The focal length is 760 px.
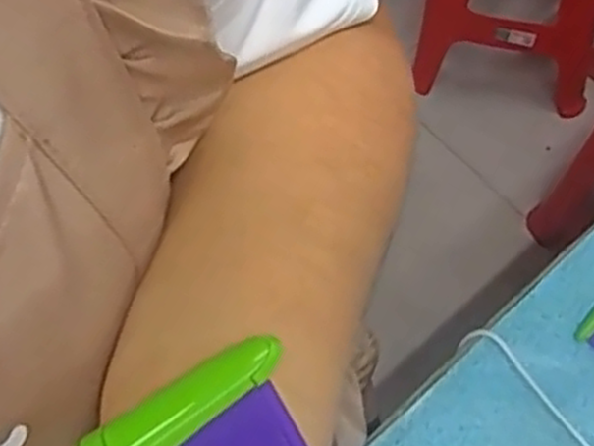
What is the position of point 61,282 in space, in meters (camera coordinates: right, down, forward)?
(-0.054, 0.013, 0.194)

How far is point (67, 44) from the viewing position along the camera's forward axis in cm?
18.1

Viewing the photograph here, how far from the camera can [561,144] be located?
4.810ft

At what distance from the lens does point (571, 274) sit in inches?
22.19

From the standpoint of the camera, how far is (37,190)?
18.3 cm

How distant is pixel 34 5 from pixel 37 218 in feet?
0.156

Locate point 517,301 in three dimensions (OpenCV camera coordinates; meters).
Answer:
(0.166, 0.059, 0.565)

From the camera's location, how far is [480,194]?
1.431 metres

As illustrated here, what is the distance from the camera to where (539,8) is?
1.644m

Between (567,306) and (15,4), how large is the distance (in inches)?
18.83

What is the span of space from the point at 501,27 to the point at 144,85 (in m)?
1.249

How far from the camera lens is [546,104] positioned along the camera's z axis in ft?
4.933

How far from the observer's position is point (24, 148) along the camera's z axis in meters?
0.179

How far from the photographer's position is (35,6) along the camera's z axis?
17.1cm

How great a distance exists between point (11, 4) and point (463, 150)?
1.350 meters

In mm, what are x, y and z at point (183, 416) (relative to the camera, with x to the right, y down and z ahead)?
(-20, 34, 147)
